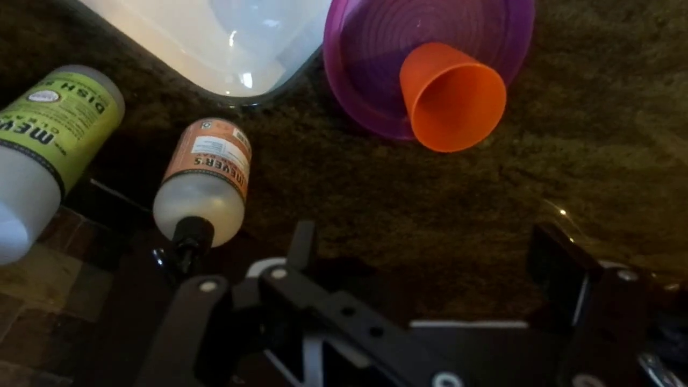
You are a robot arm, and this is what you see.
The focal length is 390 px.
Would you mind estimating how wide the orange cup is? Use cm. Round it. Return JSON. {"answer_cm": 9}
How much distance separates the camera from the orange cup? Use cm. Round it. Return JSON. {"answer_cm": 36}
